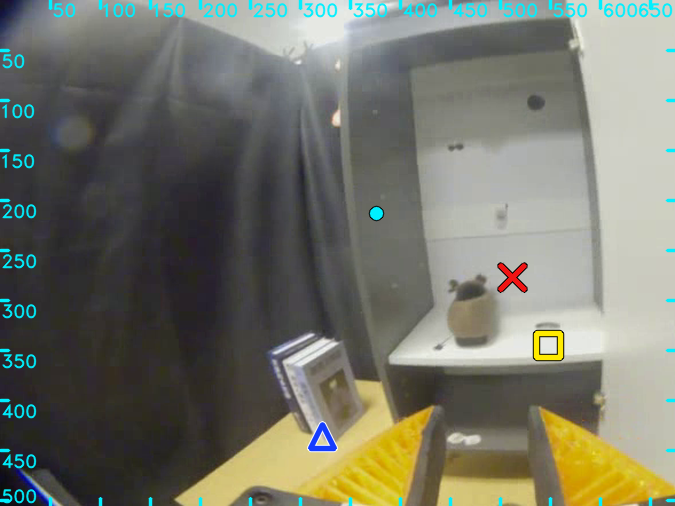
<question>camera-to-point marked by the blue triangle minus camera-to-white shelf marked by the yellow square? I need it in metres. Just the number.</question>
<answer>0.334</answer>
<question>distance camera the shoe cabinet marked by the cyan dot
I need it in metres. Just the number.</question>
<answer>0.585</answer>
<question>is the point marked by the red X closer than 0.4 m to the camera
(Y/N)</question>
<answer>N</answer>
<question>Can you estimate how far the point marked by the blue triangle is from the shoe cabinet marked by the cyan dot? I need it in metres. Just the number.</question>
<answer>0.615</answer>
